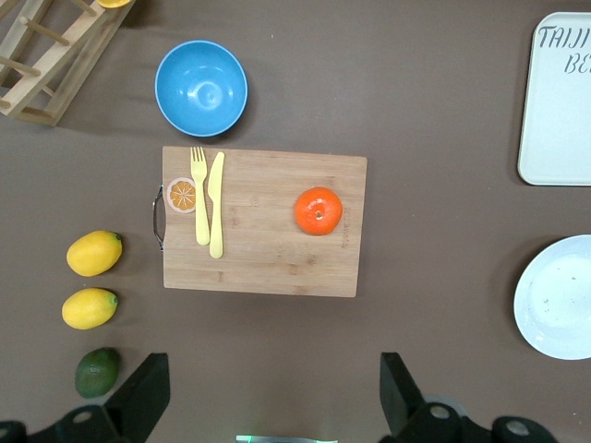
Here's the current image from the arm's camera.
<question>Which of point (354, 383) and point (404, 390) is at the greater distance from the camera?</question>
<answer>point (354, 383)</answer>
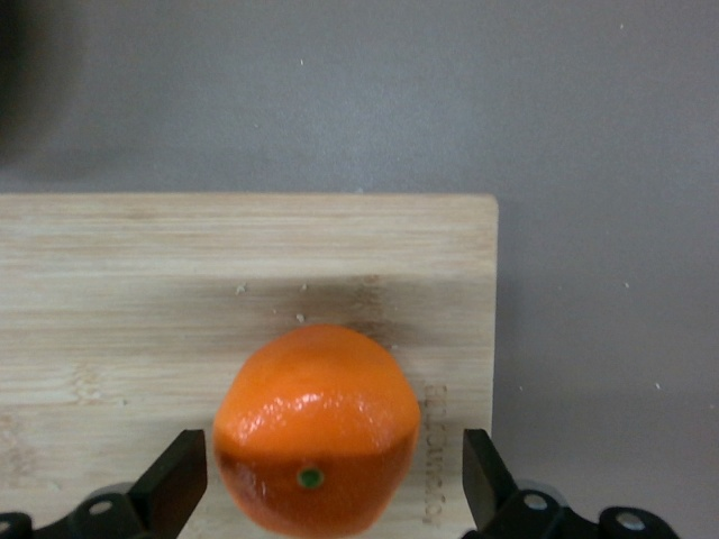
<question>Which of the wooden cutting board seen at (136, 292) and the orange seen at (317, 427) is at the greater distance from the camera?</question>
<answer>the wooden cutting board</answer>
